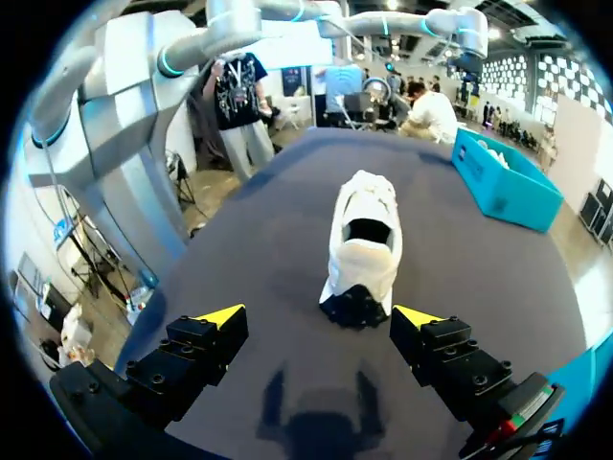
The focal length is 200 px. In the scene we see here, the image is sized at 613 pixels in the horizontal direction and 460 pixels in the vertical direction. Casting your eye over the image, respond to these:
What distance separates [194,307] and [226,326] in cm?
23.1

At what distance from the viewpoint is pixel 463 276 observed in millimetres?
272

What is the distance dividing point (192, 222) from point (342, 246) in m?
1.952

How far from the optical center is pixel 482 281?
25.9 centimetres

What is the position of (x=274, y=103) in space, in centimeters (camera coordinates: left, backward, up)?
(90.0, -330.3, 260.3)

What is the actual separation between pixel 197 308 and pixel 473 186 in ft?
2.303

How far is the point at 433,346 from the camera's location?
66 mm

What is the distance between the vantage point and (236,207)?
1.460 feet

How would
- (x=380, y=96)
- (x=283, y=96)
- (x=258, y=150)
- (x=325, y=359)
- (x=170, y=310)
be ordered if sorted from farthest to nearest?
(x=283, y=96), (x=380, y=96), (x=258, y=150), (x=170, y=310), (x=325, y=359)

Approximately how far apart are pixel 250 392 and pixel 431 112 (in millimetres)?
2421

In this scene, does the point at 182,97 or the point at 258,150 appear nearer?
the point at 182,97

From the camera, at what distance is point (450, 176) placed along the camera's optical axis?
1.720 feet

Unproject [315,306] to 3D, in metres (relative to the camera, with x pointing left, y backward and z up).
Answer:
(0.006, -0.262, -0.096)

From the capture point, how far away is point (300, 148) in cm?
70.9

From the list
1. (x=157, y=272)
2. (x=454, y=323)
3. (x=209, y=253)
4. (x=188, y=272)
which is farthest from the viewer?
(x=157, y=272)

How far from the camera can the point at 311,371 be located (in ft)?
0.645

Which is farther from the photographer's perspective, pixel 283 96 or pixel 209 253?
pixel 283 96

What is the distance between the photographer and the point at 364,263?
17.8 centimetres

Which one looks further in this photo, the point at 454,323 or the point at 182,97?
the point at 182,97

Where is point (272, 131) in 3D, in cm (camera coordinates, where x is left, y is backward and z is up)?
(93.7, -353.3, 205.2)

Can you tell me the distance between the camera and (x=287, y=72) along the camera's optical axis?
3683 millimetres

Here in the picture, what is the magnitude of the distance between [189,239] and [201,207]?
4.616 ft

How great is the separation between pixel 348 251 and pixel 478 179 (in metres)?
0.494
